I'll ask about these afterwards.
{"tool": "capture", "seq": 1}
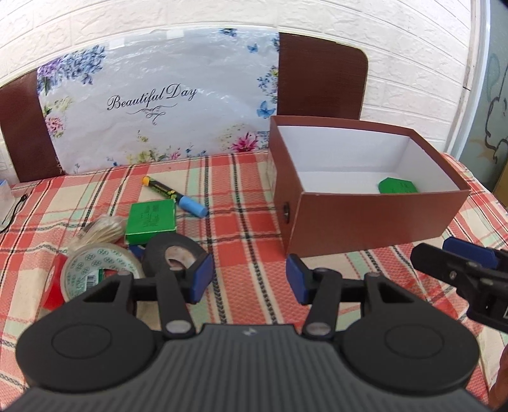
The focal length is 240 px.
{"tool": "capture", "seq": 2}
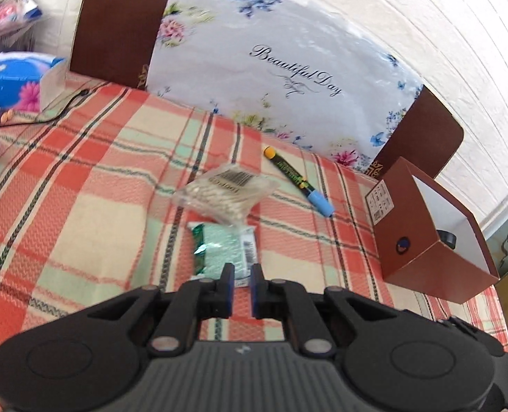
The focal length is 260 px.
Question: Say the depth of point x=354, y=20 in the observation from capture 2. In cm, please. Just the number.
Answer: 32.9

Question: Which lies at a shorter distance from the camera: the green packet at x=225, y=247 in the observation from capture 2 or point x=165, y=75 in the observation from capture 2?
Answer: green packet at x=225, y=247 in the observation from capture 2

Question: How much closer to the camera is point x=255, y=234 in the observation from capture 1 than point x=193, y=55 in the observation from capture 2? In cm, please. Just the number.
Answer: 5.9

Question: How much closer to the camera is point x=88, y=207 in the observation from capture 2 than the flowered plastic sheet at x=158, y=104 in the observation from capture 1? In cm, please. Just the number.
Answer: 17.6

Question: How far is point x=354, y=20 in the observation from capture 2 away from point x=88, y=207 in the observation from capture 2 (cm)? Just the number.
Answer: 46.8

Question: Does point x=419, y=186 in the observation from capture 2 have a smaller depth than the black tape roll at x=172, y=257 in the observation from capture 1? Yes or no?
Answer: no

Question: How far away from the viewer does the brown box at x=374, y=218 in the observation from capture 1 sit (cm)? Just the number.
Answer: 23.2

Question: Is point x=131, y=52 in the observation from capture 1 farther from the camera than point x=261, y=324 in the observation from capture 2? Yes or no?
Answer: yes

